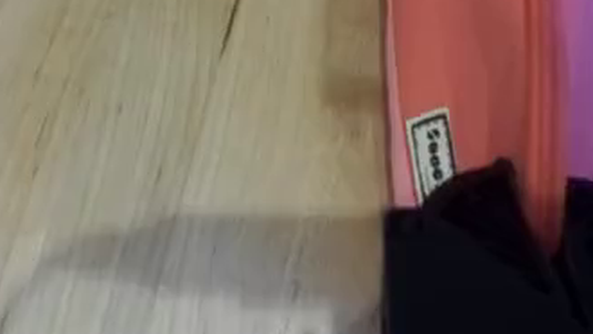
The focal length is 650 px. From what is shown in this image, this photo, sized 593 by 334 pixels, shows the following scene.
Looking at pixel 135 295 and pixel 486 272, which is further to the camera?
pixel 135 295

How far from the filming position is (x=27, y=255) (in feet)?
0.86

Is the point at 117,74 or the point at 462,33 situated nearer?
the point at 462,33

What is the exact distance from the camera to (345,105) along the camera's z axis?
27.1 cm

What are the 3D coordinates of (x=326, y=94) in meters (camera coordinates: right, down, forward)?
(0.013, -0.030, 0.273)

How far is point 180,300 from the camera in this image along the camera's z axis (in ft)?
0.84

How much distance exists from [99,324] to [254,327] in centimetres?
5.7

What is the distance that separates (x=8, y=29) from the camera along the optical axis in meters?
0.28

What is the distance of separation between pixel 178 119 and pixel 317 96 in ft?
0.19

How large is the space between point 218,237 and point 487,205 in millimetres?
127

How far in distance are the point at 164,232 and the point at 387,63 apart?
4.26 inches

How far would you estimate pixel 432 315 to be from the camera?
0.13 meters

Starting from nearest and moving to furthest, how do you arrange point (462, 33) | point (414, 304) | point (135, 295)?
point (414, 304) → point (462, 33) → point (135, 295)

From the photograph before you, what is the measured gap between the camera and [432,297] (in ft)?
0.44

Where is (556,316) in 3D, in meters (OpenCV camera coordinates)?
(0.053, 0.030, 0.128)

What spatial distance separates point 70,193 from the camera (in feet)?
0.87

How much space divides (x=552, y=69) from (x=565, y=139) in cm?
2.0

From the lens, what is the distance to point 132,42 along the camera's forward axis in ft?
0.92

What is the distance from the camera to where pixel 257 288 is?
0.840ft

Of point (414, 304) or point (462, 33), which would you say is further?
point (462, 33)

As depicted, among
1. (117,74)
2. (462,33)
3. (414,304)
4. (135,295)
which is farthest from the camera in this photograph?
(117,74)

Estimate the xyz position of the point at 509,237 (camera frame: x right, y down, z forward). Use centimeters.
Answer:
(5.1, 1.7, 15.2)

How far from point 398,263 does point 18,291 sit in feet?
0.56
